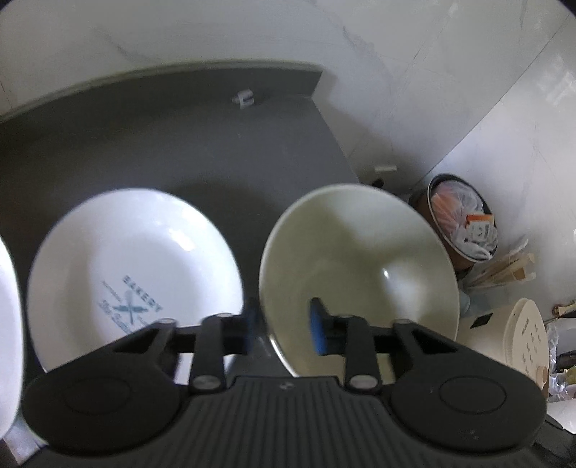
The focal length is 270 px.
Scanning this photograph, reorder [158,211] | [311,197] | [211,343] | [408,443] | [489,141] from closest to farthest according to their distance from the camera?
[408,443] → [211,343] → [311,197] → [158,211] → [489,141]

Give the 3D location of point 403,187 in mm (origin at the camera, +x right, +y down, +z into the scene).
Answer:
(392, -177, 818)

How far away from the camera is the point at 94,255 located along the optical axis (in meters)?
0.18

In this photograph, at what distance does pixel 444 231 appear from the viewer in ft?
1.61

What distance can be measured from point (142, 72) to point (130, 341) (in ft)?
0.94

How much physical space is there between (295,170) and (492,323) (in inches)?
16.15

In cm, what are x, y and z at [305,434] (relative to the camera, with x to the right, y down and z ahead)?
(0.4, 3.8, 4.3)

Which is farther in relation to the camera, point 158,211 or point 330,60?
point 330,60

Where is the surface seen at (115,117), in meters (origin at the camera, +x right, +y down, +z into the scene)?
(-0.200, -0.145, 0.245)

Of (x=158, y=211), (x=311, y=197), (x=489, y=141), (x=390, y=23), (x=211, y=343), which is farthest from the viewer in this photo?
(x=489, y=141)

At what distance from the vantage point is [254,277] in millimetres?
218

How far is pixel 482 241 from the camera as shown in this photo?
1.575ft

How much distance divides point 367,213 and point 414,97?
0.38 meters

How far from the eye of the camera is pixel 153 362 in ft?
0.21

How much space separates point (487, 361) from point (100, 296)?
234 mm

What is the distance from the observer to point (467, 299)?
507mm

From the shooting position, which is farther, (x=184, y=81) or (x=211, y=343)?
(x=184, y=81)

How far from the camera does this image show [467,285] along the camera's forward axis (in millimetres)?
576

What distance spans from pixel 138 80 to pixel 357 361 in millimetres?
321

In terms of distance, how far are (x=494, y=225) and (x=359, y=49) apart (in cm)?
50.5

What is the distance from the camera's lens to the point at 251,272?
0.718 ft

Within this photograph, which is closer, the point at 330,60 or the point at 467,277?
the point at 330,60

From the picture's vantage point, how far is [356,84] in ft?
1.18
